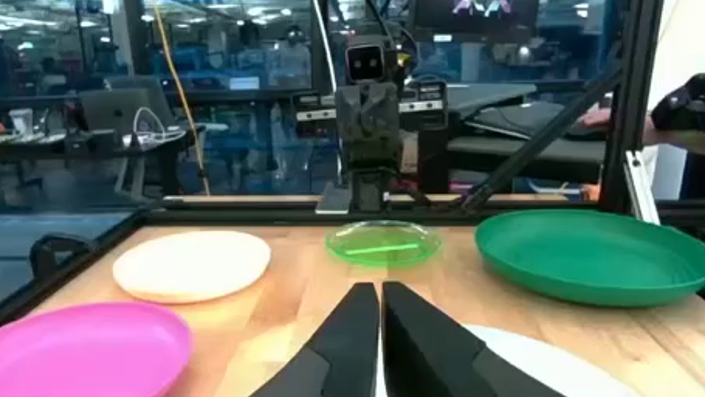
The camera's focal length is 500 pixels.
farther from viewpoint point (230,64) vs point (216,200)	point (230,64)
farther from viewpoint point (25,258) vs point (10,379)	point (25,258)
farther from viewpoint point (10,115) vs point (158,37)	point (158,37)
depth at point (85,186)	341 centimeters
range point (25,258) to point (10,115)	90 centimeters
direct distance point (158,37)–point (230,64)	49 centimeters
